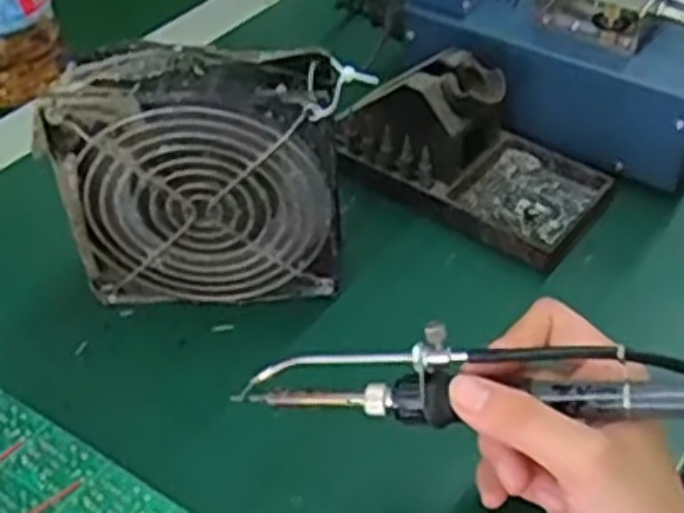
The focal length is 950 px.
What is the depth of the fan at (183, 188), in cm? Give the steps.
Edge pixels: (53, 84), (378, 82)
True size ≈ 15.2 cm
Apparent size = √((378 − 53)² + (84 − 82)²) = 325 px
Distance = focal length × true size ÷ apparent size = 950 × 15.2 ÷ 325 = 44.4 cm
